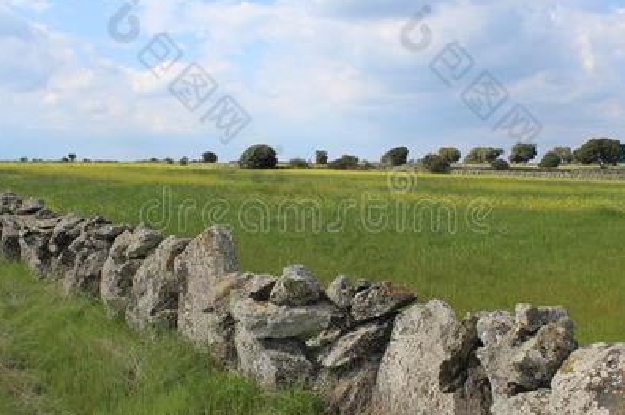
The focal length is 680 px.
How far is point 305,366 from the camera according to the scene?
6271mm

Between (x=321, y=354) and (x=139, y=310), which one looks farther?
(x=139, y=310)

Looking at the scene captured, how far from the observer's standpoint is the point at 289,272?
257 inches

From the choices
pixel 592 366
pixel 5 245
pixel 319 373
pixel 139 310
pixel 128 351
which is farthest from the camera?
pixel 5 245

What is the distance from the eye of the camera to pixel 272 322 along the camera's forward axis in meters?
6.41

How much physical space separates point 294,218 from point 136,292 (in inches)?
614

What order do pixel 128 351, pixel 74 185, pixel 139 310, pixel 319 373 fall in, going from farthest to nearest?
pixel 74 185, pixel 139 310, pixel 128 351, pixel 319 373

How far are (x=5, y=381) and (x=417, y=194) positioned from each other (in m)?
31.4

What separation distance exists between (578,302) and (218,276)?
761 centimetres

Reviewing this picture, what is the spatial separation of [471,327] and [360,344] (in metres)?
1.15

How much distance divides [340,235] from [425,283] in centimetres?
669

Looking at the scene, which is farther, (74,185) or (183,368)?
(74,185)

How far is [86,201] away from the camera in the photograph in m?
30.2

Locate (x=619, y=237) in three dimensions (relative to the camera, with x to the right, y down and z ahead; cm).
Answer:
(962, 94, 2123)

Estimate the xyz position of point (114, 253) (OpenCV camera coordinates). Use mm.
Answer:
(-3075, 714, 10604)

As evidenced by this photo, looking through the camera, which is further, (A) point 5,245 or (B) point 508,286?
(A) point 5,245

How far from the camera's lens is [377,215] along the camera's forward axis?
2679 centimetres

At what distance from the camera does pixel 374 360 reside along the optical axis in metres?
6.14

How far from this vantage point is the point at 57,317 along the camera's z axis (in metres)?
9.93

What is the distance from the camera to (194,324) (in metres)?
8.02

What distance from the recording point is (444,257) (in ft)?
56.8

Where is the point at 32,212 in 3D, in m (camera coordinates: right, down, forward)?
(-7.05, 0.12, 17.21)

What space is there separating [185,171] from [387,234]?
45.1 meters
